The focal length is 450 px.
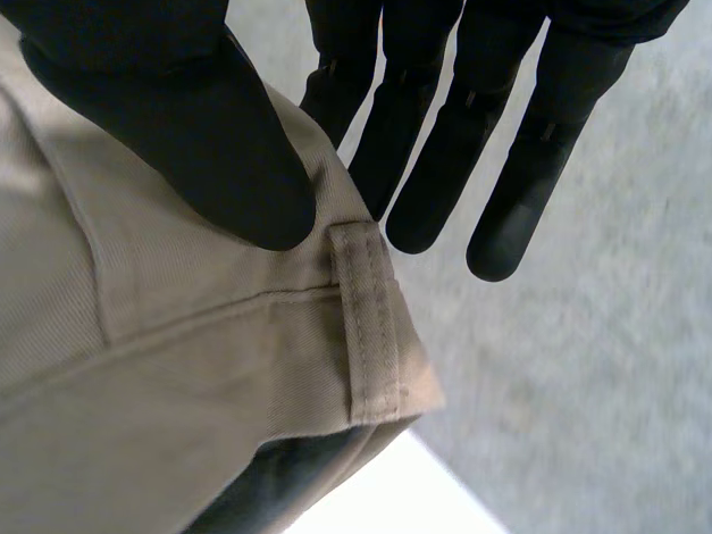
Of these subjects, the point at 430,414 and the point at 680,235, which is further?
the point at 430,414

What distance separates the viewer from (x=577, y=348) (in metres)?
0.572

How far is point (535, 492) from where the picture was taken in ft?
1.978

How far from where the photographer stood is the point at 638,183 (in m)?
0.526

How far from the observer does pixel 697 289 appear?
0.520m

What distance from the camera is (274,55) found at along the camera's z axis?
685mm

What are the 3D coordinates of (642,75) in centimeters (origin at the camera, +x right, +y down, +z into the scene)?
(32.8, -22.0, 50.9)

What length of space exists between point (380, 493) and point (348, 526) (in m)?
0.081

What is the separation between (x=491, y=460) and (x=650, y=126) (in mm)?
469

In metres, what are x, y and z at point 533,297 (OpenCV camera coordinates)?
(0.231, 0.039, 0.584)

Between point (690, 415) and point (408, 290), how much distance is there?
1.232 ft

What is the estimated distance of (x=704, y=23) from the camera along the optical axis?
0.482 meters

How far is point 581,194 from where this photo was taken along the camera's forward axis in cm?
55.0

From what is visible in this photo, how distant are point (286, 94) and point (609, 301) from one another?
1.756ft

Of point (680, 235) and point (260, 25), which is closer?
point (680, 235)

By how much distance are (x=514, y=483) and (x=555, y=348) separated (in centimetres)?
19.8

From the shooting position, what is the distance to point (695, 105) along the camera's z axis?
495mm

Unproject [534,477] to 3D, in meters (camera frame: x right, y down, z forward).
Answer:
(0.241, 0.285, 0.602)

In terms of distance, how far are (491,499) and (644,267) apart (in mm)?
370

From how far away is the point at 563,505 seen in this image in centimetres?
59.3

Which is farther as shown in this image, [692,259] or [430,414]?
[430,414]
